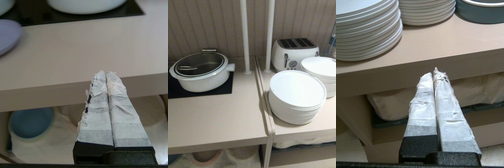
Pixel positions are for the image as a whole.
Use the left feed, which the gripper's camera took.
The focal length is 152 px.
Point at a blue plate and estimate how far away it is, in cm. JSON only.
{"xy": [30, 121], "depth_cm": 72.2}
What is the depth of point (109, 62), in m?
0.365
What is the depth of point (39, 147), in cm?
67.4
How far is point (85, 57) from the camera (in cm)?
38.0
